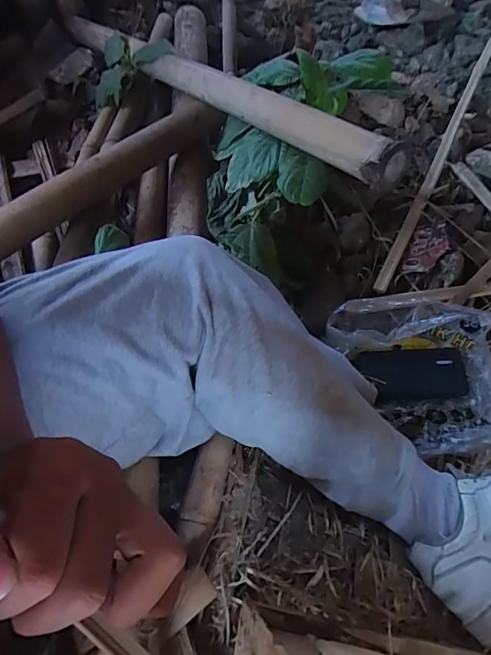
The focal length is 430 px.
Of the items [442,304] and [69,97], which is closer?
[442,304]

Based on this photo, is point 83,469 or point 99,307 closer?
point 83,469

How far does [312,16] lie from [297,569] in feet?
4.212

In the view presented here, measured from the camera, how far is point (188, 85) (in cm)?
72.7

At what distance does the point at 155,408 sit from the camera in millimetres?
484

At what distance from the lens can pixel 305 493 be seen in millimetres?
616

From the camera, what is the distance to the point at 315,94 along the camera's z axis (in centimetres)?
61.2

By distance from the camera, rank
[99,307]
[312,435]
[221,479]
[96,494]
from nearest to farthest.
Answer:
[96,494] → [99,307] → [312,435] → [221,479]

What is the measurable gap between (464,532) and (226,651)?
317mm

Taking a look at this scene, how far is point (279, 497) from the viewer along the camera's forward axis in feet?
2.028

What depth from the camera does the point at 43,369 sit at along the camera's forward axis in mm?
410

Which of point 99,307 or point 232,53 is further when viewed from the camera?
point 232,53

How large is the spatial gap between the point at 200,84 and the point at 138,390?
0.520 metres

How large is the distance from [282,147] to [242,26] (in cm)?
66.9

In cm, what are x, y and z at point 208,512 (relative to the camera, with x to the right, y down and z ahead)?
(-4.7, 23.9, 55.9)

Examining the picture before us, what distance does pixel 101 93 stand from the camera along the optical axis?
85.7 centimetres

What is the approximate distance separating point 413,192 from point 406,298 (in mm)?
246

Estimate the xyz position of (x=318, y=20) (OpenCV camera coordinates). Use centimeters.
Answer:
(19.2, -80.4, 110.9)

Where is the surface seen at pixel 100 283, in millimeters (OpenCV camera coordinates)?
(-152, -46, 447)

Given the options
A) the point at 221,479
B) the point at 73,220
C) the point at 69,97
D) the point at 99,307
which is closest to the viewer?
the point at 99,307

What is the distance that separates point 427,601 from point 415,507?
4.49 inches

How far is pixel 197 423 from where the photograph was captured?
1.809 ft

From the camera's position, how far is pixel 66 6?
1.013 m
